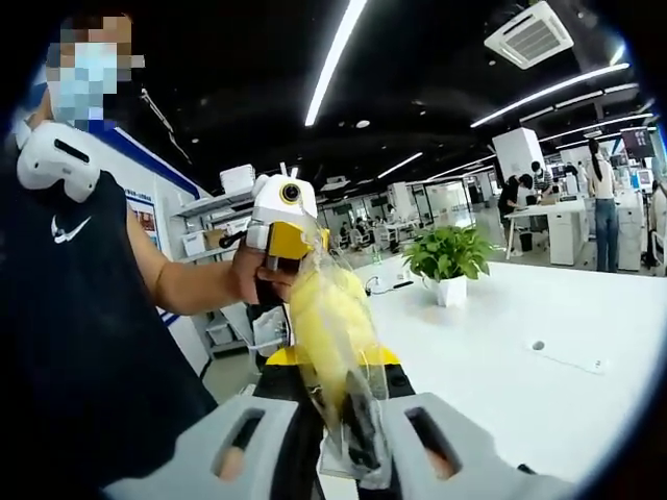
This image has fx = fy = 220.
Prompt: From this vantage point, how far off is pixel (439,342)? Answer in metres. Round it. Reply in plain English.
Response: Along the camera's viewing axis, pixel (439,342) is 0.58m out.

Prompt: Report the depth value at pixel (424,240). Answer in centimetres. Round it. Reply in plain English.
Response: Pixel (424,240) sits 79cm from the camera.

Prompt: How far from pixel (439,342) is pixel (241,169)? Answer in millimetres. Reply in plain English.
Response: Pixel (439,342) lies at a distance from pixel (241,169) of about 2641mm.

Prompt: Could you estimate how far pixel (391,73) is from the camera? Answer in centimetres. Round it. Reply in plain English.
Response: Pixel (391,73) sits 194cm from the camera.

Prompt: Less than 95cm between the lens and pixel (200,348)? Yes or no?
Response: No

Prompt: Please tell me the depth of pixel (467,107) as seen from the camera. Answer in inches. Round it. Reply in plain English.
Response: Measured from the camera, pixel (467,107) is 106in away.

